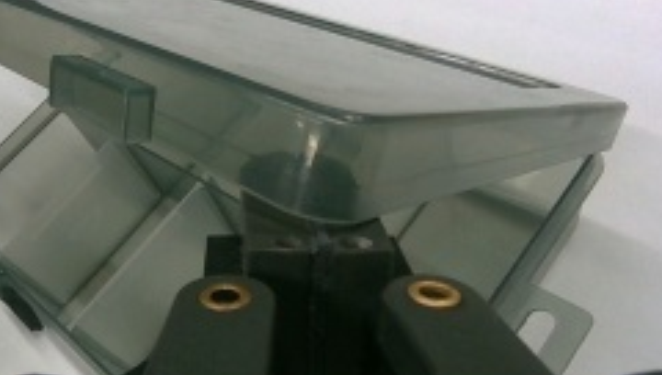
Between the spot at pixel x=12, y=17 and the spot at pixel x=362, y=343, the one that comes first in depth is the spot at pixel x=362, y=343.
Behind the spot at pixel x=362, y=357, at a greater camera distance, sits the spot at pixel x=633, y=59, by 6.1 inches.
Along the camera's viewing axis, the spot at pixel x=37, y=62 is 4.8 inches out.
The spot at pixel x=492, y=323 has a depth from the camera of 2.9 inches.
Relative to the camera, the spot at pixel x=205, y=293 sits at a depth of 3.0 inches.
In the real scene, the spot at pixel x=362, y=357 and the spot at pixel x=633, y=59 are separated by 7.9 inches, point to point.
